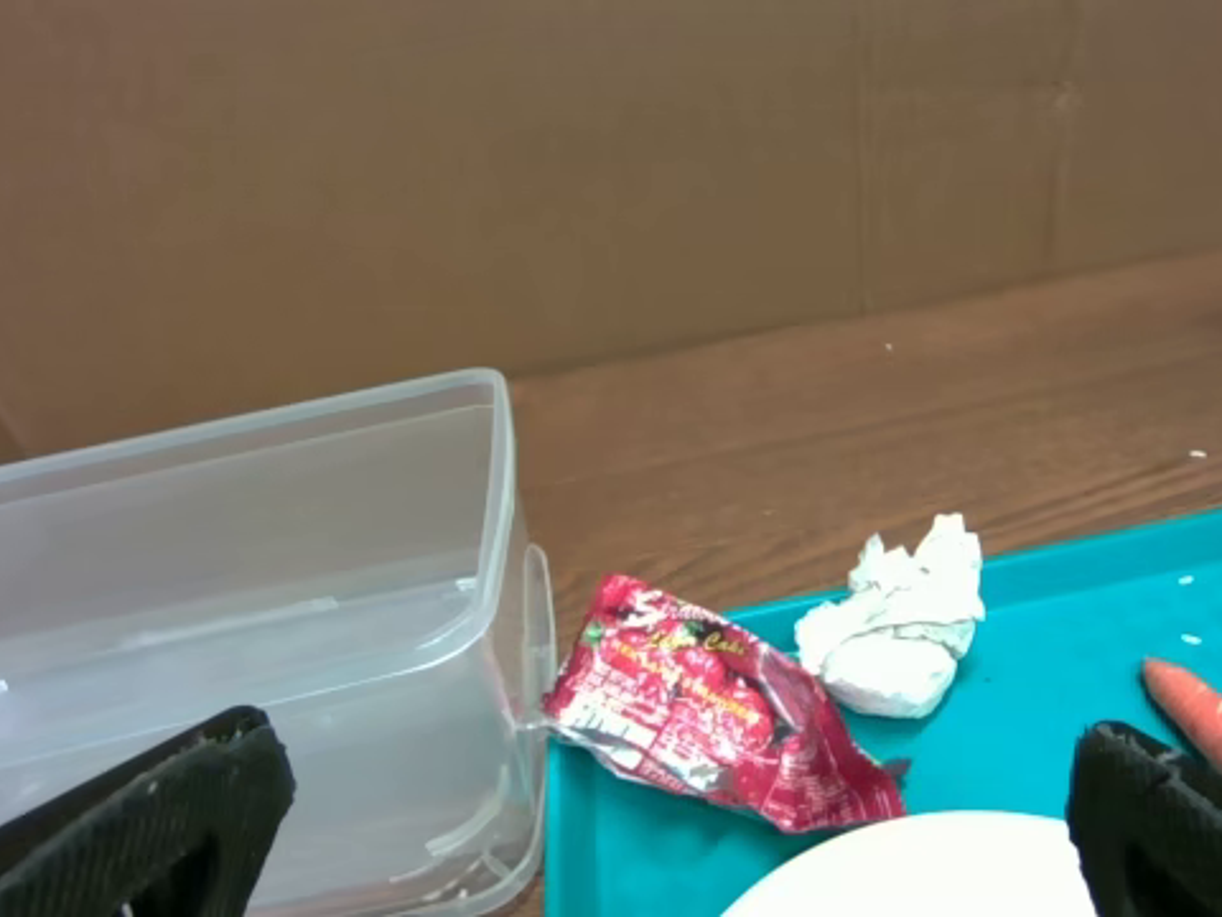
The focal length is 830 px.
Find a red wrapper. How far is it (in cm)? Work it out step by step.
Location: (686, 701)
Edges: (573, 648), (902, 810)
Size in the image = sqrt((902 - 573)**2 + (810 - 648)**2) = 367 px
Actual size ~ 12.5 cm
Depth = focal length * actual size / size in the image = 830 * 12.5 / 367 = 28.3 cm
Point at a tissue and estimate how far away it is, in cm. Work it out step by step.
Location: (884, 640)
Edges: (839, 697), (976, 536)
Size in the image = sqrt((976 - 839)**2 + (697 - 536)**2) = 211 px
Actual size ~ 7.8 cm
Depth = focal length * actual size / size in the image = 830 * 7.8 / 211 = 30.7 cm
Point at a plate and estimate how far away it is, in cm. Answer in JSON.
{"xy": [973, 864], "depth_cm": 22.8}
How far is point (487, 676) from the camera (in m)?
0.232
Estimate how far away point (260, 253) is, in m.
0.569
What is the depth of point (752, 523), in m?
0.418
